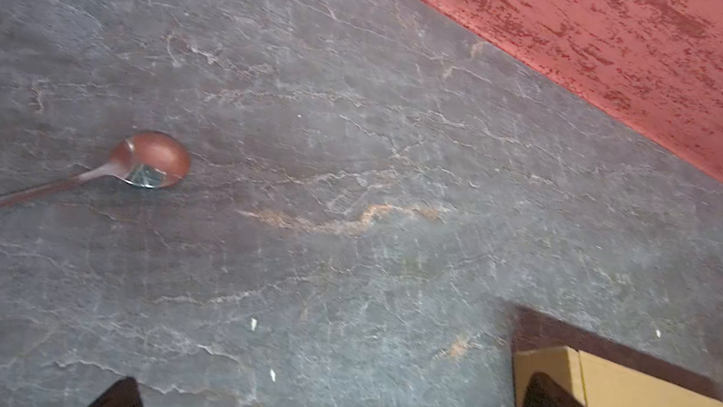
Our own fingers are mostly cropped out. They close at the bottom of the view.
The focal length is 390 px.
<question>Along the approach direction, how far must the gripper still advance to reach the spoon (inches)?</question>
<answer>~6 inches.</answer>
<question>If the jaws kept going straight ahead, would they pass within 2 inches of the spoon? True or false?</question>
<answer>False.</answer>
